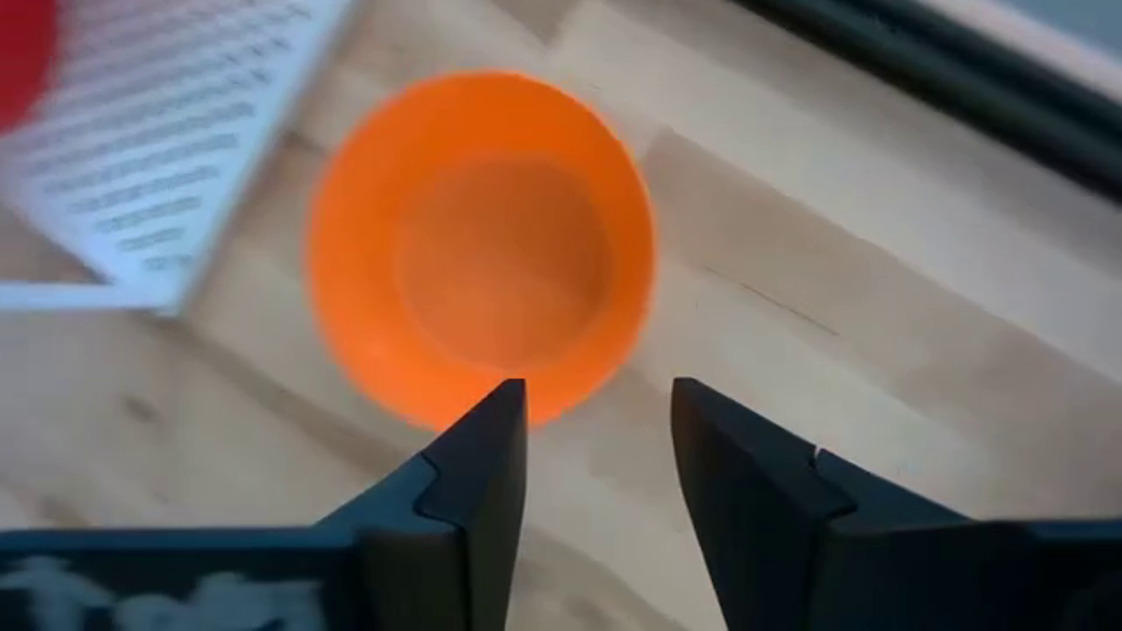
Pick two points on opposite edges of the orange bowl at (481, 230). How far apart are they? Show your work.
True span ≈ 11.6 cm
Edge pixels: (307, 259), (653, 240)
Span in the image = √((653 - 307)² + (259 - 240)²) = 347 px
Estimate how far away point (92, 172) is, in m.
0.260
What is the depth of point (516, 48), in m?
0.229
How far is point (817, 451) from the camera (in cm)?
7.8
